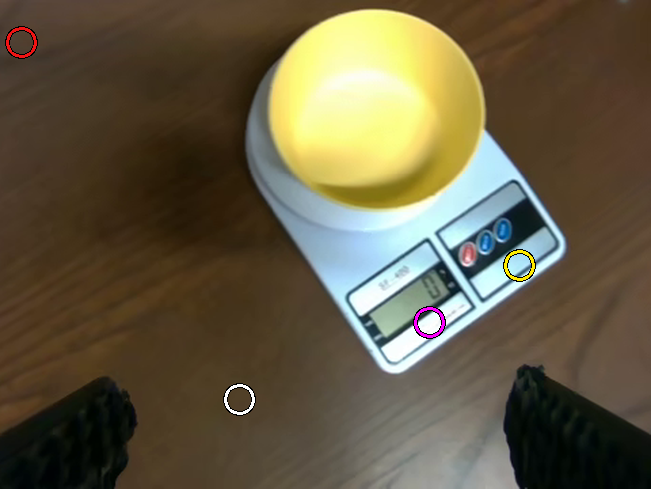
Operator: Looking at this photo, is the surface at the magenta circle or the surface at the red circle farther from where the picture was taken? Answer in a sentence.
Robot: That would be the surface at the red circle.
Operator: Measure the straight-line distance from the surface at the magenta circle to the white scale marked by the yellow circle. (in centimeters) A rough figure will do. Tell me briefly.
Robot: Just about 7 centimetres.
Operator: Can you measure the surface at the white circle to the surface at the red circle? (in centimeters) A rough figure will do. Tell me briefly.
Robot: About 33 centimetres.
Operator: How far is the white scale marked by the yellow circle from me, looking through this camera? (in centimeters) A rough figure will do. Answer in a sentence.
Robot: The depth is 29 centimetres.
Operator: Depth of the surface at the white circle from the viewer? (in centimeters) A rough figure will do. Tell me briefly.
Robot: Roughly 29 centimetres from the viewpoint.
